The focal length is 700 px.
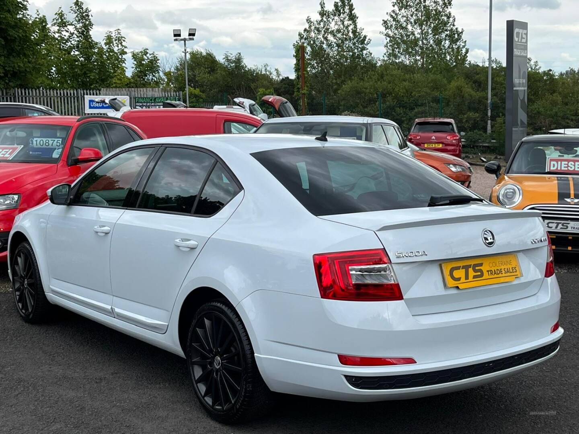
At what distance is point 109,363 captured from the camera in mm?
4797

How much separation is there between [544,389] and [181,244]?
2347 millimetres

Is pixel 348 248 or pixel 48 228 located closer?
pixel 348 248

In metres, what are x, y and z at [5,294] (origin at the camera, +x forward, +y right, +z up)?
(6.85, -2.77, -0.75)

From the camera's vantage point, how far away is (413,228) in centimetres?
325

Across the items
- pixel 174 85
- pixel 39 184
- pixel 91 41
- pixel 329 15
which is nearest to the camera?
pixel 39 184

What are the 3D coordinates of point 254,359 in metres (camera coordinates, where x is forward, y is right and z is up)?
(3.47, -0.17, -0.70)

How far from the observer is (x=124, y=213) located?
4.50m

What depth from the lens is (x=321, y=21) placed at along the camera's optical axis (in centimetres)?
7169

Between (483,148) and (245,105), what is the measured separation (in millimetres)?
14031

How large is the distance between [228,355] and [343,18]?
70677 millimetres

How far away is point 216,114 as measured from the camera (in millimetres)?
12641

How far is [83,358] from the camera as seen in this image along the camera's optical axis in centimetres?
490

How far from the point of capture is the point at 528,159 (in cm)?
930

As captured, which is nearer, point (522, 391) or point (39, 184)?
point (522, 391)

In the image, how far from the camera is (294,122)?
10.6 m

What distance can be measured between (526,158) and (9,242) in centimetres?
655

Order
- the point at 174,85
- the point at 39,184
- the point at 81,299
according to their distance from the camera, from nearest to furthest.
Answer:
the point at 81,299, the point at 39,184, the point at 174,85

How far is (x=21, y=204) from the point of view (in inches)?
282

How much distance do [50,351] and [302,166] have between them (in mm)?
2444

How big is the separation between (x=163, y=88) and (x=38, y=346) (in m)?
39.8

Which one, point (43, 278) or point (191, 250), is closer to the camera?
point (191, 250)

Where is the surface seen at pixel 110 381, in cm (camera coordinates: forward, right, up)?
(444, -113, -104)
